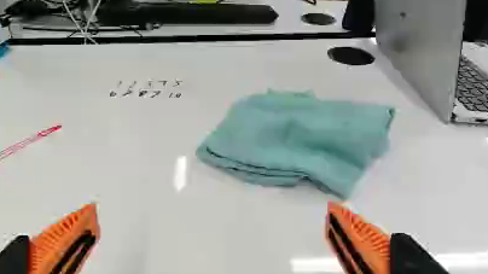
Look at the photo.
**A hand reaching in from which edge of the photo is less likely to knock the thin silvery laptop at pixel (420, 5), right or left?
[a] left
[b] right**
a

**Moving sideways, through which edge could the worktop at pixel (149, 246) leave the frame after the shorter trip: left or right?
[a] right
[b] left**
b

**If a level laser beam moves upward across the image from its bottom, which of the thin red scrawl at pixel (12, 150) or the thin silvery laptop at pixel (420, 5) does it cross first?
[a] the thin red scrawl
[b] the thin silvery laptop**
a

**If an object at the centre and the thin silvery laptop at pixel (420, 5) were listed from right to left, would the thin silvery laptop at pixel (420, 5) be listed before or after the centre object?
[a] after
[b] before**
b

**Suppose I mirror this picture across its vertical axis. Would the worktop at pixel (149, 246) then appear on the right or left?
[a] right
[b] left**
a

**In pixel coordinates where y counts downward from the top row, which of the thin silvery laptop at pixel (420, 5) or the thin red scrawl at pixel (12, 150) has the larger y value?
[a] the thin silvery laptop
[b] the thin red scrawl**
b

